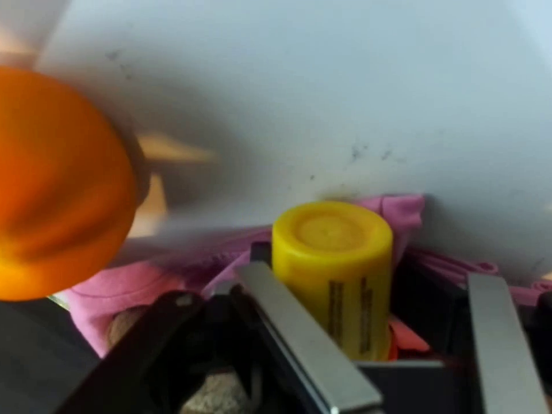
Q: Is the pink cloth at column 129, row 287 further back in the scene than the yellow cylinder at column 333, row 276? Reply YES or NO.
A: YES
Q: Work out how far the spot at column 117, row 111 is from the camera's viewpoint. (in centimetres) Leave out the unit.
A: 14.0
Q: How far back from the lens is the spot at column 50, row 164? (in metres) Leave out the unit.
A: 0.114
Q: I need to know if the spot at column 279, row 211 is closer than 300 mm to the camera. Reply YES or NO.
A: YES
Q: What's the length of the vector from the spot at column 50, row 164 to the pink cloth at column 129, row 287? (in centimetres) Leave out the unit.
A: 6.6
